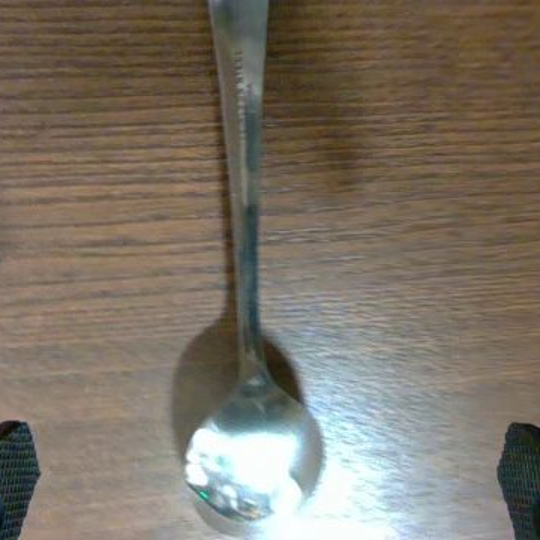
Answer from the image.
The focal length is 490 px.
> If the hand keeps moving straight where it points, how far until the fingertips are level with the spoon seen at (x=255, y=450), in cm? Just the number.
4
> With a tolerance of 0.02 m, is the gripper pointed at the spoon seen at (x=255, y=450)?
No.
